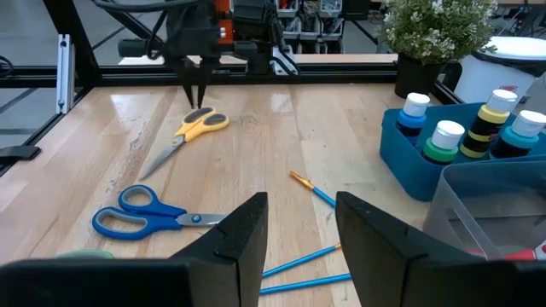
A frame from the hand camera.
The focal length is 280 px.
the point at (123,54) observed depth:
35 centimeters.
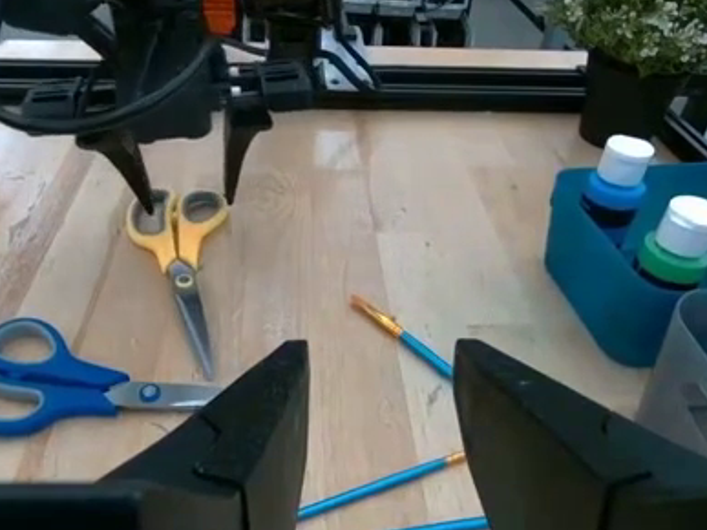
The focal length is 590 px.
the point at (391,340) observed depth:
36 centimeters.
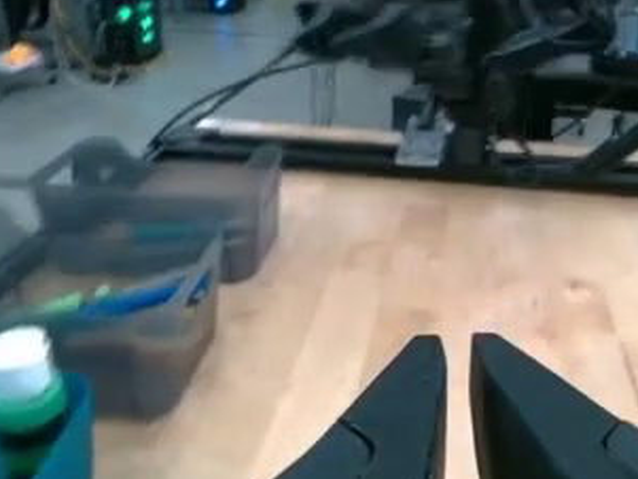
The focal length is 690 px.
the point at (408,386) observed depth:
8 centimeters.
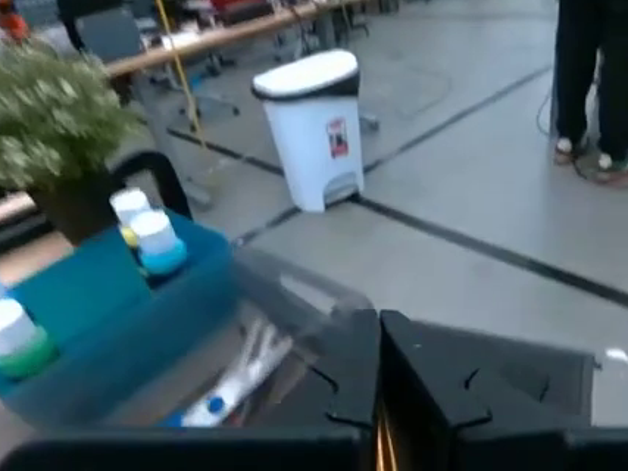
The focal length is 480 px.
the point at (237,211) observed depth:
238 centimeters.
